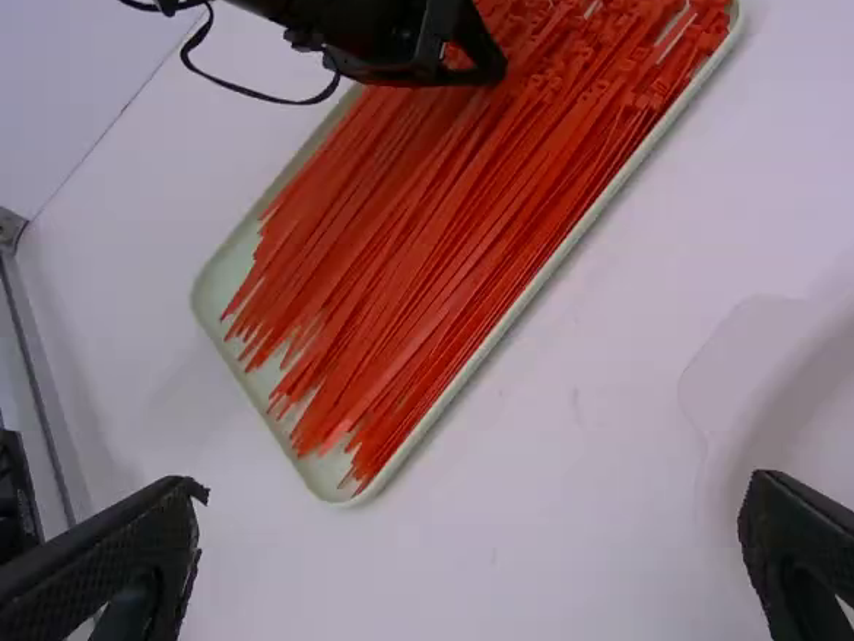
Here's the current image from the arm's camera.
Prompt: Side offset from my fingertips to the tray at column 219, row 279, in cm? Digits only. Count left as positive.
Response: +20.0

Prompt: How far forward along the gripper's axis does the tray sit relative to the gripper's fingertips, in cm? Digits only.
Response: 34.2

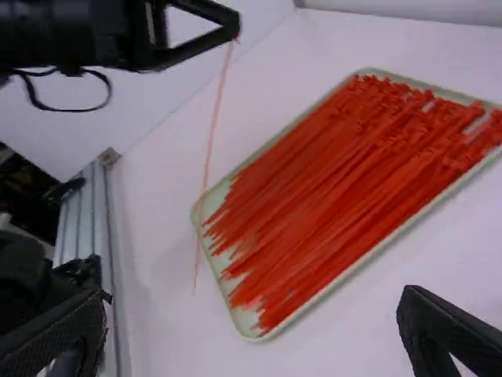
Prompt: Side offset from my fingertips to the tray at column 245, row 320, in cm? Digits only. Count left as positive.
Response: +0.9

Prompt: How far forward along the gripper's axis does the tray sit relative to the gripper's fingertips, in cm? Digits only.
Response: 17.3

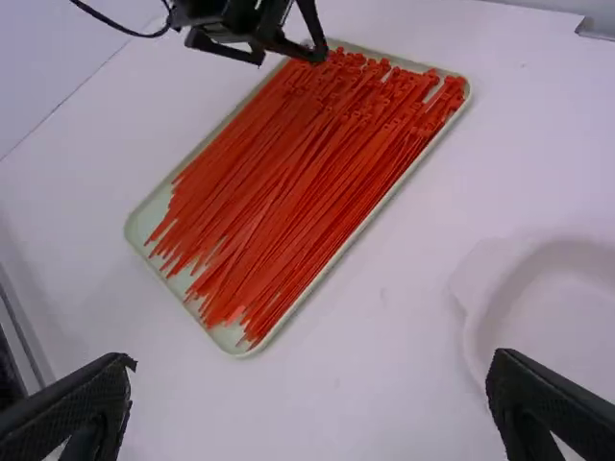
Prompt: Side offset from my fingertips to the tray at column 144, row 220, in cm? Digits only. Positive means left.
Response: +20.5

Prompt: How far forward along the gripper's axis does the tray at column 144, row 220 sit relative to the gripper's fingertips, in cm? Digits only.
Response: 35.4

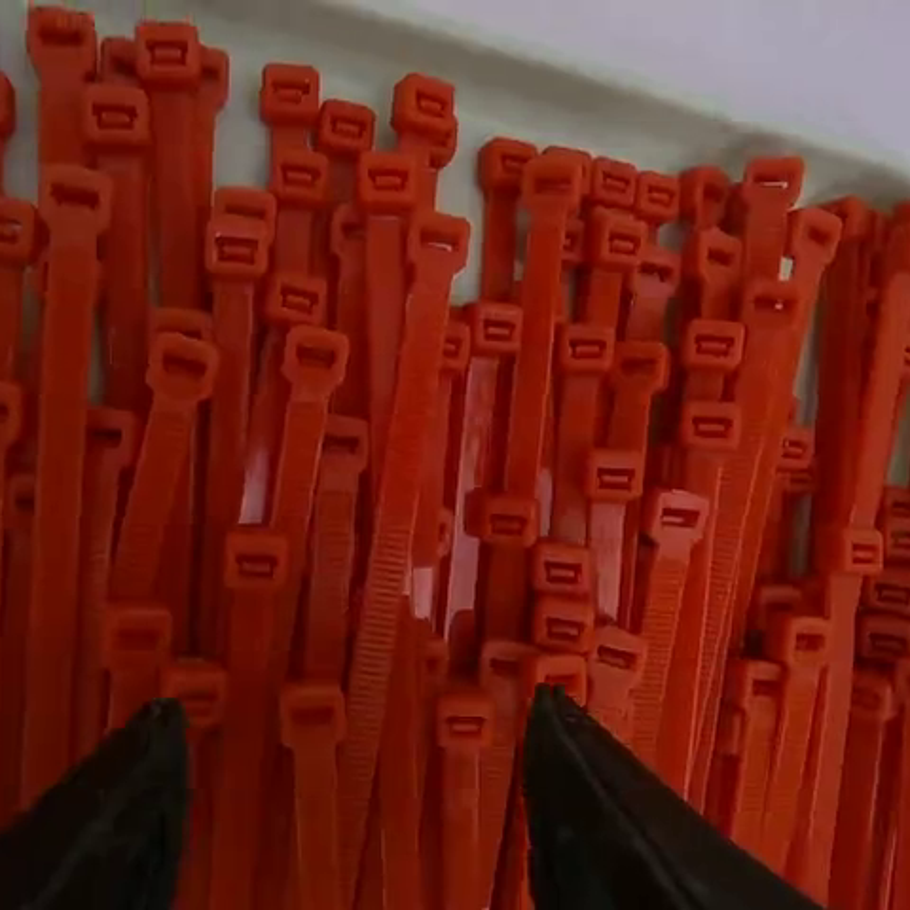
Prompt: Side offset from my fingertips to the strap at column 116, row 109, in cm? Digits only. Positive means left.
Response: +3.4

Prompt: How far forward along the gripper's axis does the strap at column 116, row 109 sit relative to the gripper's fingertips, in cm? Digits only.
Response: 4.6

